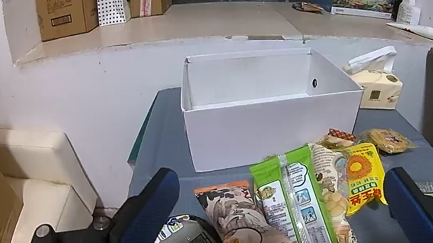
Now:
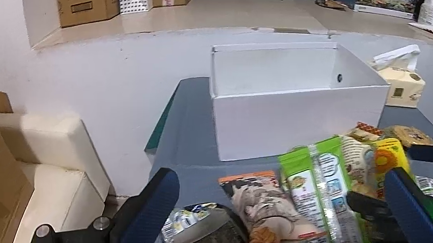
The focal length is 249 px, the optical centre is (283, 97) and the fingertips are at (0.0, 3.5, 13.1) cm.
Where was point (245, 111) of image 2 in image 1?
[217, 122]
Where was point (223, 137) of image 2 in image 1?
[196, 150]
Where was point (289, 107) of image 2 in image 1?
[259, 117]
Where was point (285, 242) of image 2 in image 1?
out of view
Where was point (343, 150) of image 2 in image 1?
[313, 159]
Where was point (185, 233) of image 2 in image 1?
out of view
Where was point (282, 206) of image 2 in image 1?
[251, 217]
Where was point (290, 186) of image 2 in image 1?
[261, 196]
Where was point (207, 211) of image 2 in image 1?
[181, 223]
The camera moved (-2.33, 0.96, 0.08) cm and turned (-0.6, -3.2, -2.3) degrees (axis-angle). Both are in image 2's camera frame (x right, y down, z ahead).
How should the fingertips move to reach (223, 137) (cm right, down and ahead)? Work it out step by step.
In image 1: (196, 150)
Lens distortion: too large to triangulate
Depth: about 35.4 cm
Right of the camera: about -8.7 cm
Down from the camera: about 5.9 cm
Offset = (right, down, depth) - fingertips = (-8.7, 5.9, 35.4) - (0.0, 3.5, 13.1) = (-8.7, 2.4, 22.3) cm
If I closed now, would that point be between the fingertips? no
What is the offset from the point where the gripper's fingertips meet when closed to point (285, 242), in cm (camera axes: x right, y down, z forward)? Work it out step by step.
In image 1: out of view, so can't triangulate
Depth: about 23.3 cm
Right of the camera: about 0.2 cm
Down from the camera: about 15.5 cm
Offset = (right, down, depth) - fingertips = (0.2, 15.5, 23.3) - (0.0, 3.5, 13.1) = (0.2, 12.0, 10.2) cm
If I closed now, would that point be between the fingertips? no
